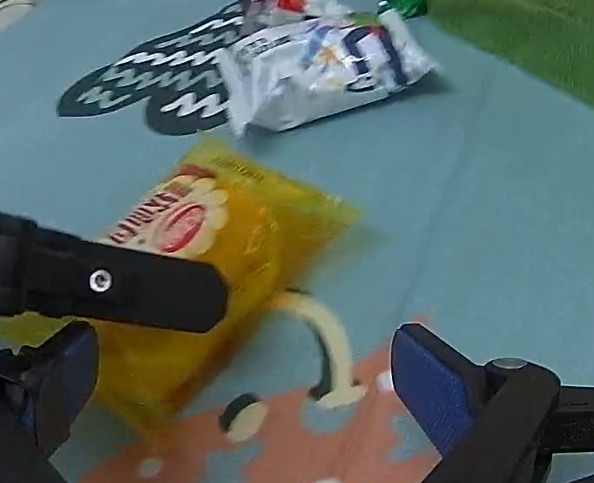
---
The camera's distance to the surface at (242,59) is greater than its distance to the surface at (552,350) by 11 cm.
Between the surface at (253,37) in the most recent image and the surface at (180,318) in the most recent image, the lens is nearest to the surface at (180,318) in the most recent image.
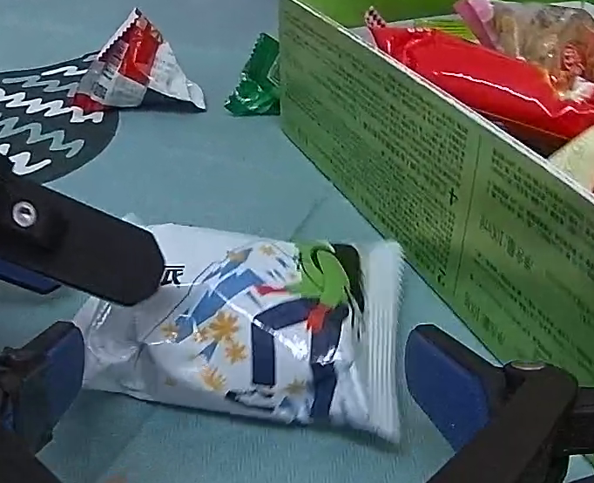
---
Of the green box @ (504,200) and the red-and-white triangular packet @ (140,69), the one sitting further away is the red-and-white triangular packet.
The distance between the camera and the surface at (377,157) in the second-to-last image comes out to 26 cm.
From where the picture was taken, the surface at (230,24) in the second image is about 43 cm away.
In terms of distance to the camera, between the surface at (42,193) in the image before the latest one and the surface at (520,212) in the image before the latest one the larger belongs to the surface at (42,193) in the image before the latest one.
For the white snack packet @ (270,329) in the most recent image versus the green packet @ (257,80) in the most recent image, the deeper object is the green packet.
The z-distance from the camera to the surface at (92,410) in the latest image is 17 cm.
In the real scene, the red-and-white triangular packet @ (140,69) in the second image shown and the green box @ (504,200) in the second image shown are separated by 20 cm, point to point.
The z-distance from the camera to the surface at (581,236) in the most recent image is 14 cm.
